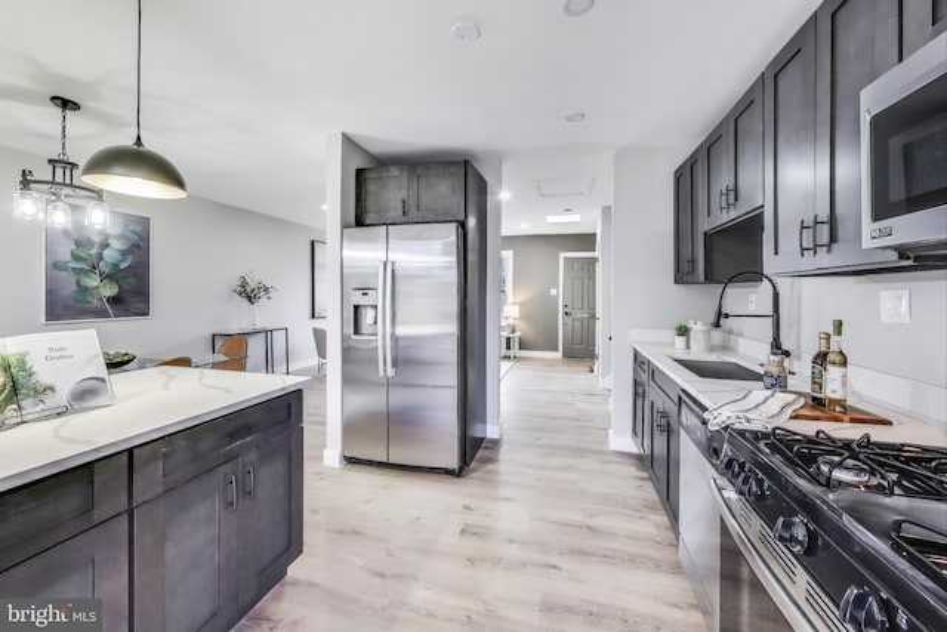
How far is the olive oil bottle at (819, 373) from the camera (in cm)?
150.3
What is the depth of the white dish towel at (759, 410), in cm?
135.0
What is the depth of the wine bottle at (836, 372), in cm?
140.3
